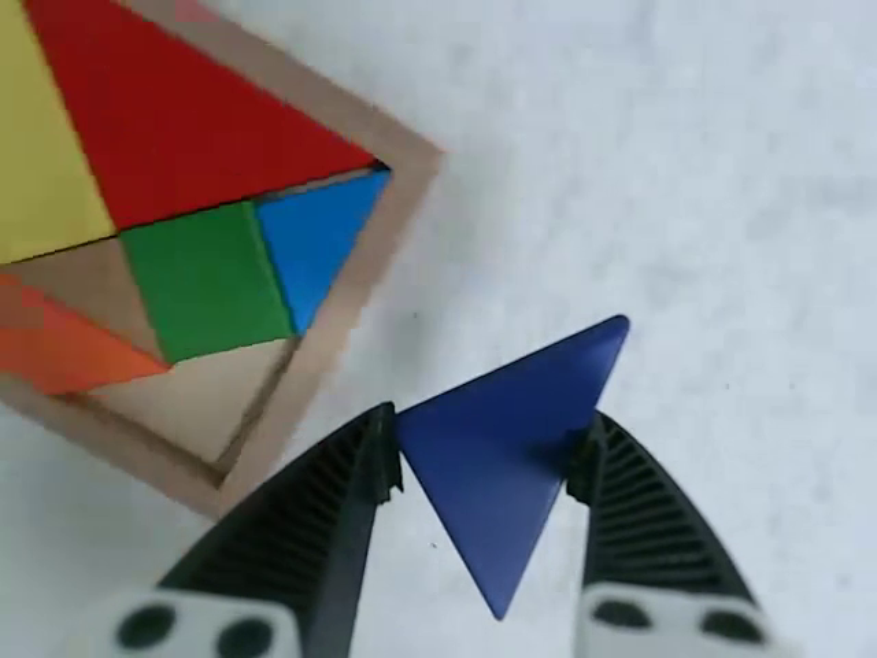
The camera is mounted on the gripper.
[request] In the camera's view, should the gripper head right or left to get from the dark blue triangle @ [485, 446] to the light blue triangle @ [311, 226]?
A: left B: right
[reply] A
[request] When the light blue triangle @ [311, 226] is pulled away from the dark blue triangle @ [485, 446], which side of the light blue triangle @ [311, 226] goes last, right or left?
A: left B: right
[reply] B
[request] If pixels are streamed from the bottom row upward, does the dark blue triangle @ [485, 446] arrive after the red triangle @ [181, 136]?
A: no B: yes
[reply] A
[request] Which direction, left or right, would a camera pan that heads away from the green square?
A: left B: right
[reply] B
